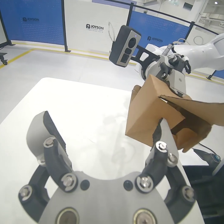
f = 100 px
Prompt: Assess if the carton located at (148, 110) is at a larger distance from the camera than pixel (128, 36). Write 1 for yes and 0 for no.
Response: 0

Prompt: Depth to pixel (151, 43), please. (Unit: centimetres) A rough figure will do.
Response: 256 centimetres.

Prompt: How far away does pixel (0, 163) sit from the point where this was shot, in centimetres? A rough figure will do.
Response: 22 centimetres.

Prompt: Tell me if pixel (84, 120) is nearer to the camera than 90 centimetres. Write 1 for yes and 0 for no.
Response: 1

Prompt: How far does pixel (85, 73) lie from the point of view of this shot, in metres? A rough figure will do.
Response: 1.96 metres.

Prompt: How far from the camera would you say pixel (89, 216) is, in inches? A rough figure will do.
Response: 2 inches.

